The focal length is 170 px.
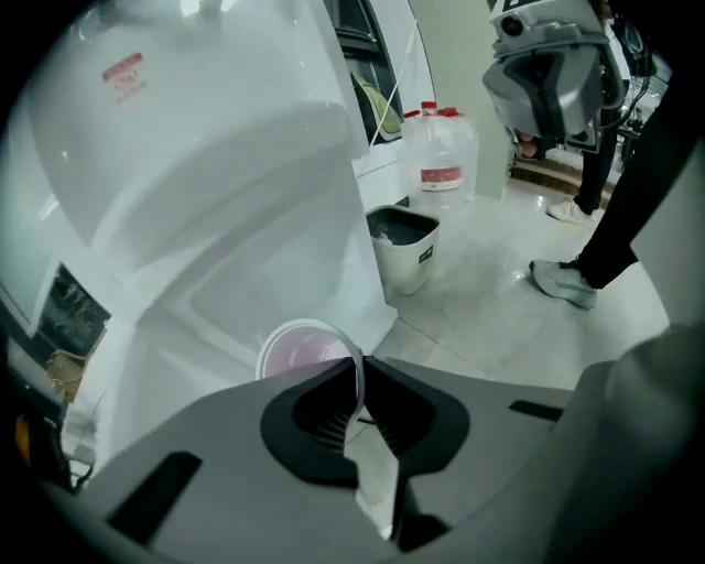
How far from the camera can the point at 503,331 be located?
1.133 ft

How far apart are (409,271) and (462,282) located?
0.633 feet

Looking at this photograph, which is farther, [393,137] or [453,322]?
[393,137]

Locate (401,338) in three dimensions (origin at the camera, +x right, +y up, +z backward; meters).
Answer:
(0.125, -0.152, -0.400)

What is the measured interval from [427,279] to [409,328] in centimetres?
18.1

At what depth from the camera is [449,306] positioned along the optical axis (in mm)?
429

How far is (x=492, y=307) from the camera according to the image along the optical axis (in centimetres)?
39.5

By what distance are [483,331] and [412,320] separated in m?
0.20

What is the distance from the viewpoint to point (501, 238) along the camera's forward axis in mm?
561

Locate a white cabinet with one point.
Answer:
(221, 199)

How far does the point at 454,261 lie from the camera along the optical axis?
0.53 meters

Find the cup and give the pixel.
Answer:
(303,351)

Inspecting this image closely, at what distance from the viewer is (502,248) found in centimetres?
52.7

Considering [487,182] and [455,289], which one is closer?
[455,289]

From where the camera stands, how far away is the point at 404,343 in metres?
0.39

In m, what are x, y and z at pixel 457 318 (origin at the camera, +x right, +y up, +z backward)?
(0.286, -0.109, -0.402)

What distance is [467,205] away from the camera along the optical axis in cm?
75.5

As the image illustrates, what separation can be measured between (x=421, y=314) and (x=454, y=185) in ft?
2.26
